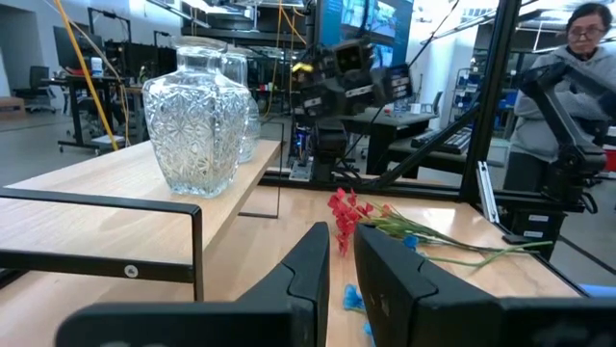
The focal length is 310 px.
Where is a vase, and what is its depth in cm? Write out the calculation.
Location: (195, 101)
Endpoints: (190, 194), (199, 38)
Span in pixels = √((199 − 190)² + (194 − 38)²) = 156 px
True span ≈ 13.3 cm
Distance = focal length × true span / span in pixels = 310 × 13.3 / 156 = 26.4 cm
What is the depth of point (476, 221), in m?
0.673
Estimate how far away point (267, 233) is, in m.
0.543
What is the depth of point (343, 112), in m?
0.510
